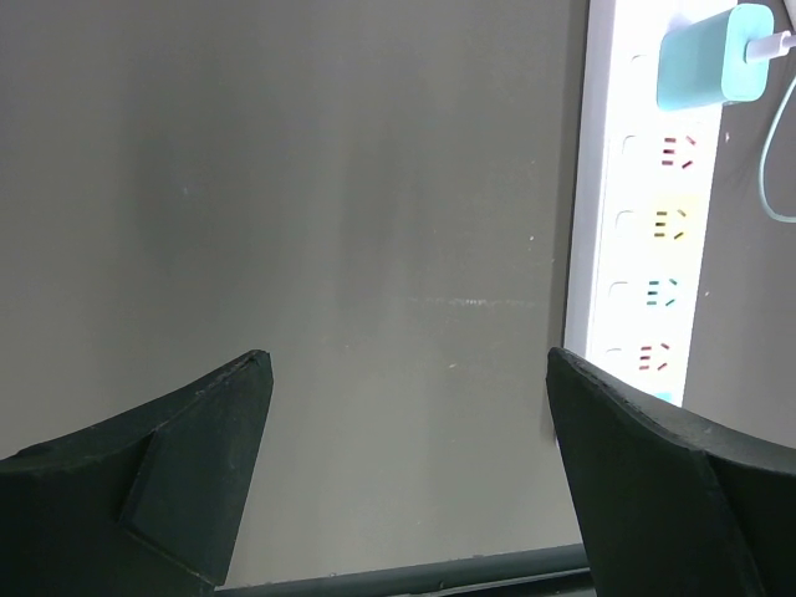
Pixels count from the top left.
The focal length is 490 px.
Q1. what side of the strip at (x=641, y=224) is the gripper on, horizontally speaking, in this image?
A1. left

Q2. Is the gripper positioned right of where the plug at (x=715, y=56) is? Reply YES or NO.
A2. NO.

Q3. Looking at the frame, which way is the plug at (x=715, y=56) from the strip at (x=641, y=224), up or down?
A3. up

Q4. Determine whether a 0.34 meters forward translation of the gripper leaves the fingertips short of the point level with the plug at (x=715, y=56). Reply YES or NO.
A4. NO.

